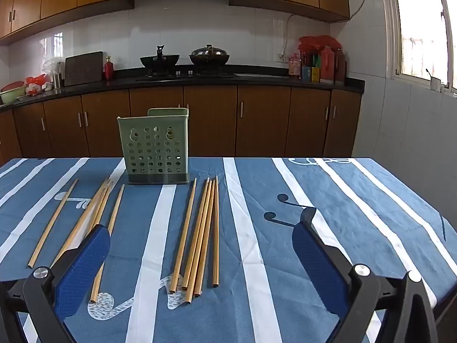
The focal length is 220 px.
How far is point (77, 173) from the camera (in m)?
0.49
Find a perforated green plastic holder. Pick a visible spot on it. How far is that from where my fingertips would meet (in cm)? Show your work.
Where the fingertips would meet: at (203, 222), depth ≈ 12.9 cm
Perforated green plastic holder: at (154, 151), depth ≈ 42.5 cm
Ahead = object depth - fingertip depth = 42.5 - 12.9 = 29.6 cm
Right of the fingertips ≈ -9.4 cm
Down from the fingertips ≈ -5.6 cm
Distance = sqrt(ahead^2 + right^2 + down^2) = sqrt(29.6^2 + (-9.4)^2 + (-5.6)^2) = 31.6 cm
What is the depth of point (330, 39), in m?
1.69
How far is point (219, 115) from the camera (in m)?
1.57
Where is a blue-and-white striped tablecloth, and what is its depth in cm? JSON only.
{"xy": [273, 322], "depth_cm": 18.3}
